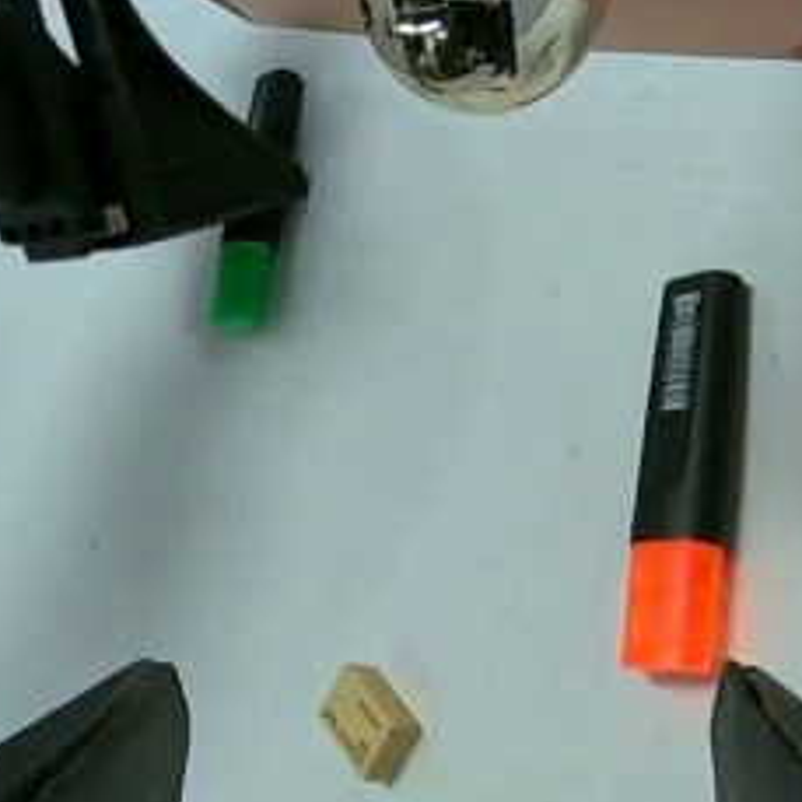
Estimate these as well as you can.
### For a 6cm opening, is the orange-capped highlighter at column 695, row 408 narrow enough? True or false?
True

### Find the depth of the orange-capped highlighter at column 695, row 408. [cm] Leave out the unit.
35.0

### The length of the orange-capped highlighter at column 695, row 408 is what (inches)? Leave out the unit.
4.1

